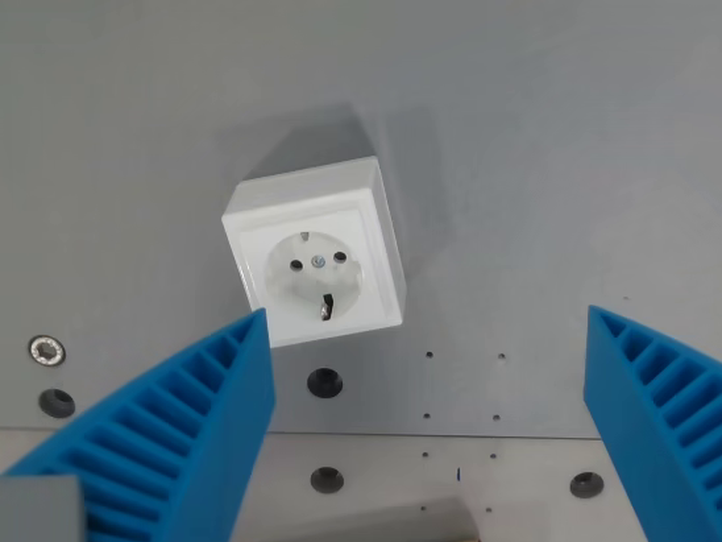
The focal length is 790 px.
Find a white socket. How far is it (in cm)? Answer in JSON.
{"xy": [311, 238], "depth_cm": 32.8}
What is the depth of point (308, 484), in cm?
43.2
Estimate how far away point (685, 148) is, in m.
0.351
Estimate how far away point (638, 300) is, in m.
0.385
